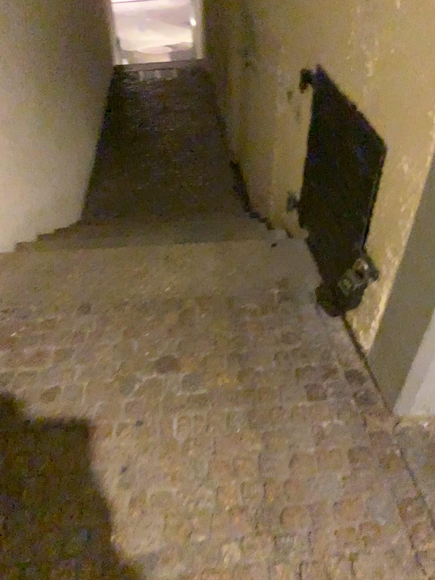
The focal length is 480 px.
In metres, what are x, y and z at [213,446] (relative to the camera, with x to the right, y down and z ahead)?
(-0.01, 0.45, 1.31)

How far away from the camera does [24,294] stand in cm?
180

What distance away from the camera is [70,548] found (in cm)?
113

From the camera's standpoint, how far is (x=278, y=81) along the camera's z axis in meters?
2.32

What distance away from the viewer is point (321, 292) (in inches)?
68.1

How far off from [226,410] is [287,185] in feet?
4.35

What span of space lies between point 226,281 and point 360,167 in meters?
0.65

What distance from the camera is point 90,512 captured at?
1189 millimetres

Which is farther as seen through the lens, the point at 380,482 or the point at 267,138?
the point at 267,138

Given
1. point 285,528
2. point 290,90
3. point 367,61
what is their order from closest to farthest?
point 285,528 → point 367,61 → point 290,90

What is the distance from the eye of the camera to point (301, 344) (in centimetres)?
157

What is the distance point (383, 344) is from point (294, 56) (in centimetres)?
137

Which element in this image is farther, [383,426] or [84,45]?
[84,45]

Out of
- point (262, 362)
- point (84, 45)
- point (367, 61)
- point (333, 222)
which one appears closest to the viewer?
point (367, 61)

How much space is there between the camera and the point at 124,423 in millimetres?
1369

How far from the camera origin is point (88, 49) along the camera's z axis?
15.0 ft

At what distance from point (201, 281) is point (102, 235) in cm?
66

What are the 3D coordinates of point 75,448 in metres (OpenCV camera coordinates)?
(-0.39, 0.45, 1.32)

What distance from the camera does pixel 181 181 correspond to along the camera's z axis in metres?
4.17

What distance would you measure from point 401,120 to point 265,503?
3.23ft

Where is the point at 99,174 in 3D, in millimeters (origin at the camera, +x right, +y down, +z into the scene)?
(-1065, -997, 4348)

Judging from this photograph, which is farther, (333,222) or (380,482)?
(333,222)

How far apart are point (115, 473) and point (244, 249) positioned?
3.37 ft
